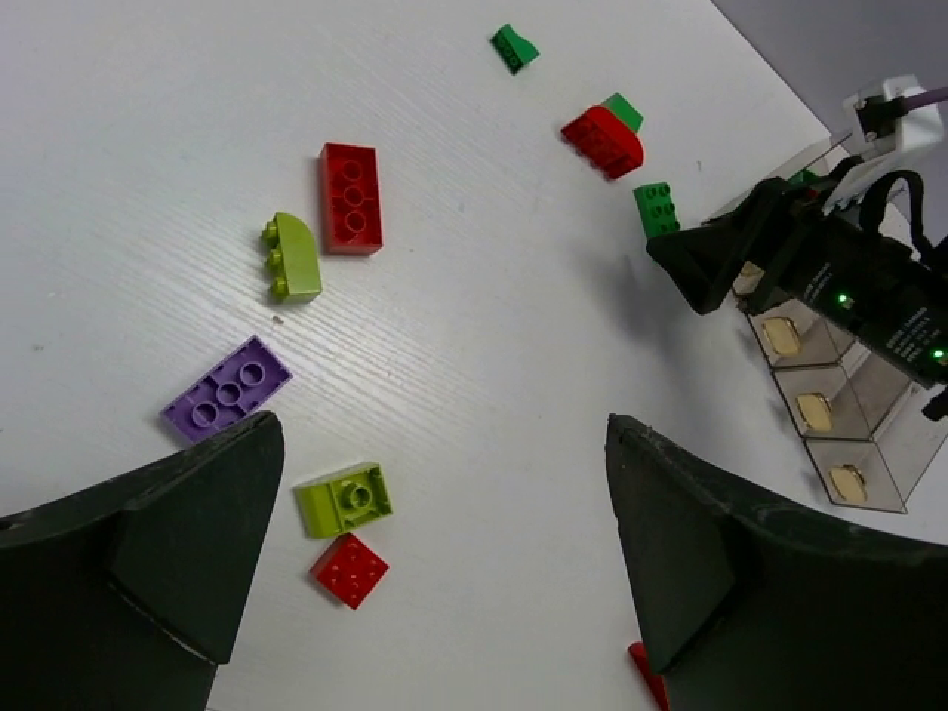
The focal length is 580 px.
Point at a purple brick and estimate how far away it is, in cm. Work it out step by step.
Position in the image: (248, 376)
Endpoints: (182, 432), (273, 355)
Span in pixels = √((273 - 182)² + (432 - 355)²) = 119 px
Real span ≈ 6.1 cm
Depth = focal length · real span / span in pixels = 580 · 6.1 / 119 = 29.7 cm
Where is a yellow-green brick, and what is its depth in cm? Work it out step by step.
Position in the image: (291, 259)
Endpoints: (285, 214), (297, 300)
Span in pixels = √((297 - 285)² + (300 - 214)²) = 87 px
Real span ≈ 4.9 cm
Depth = focal length · real span / span in pixels = 580 · 4.9 / 87 = 32.7 cm
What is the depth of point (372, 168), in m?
0.363
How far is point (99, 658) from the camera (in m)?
0.076
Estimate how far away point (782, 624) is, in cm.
6.6
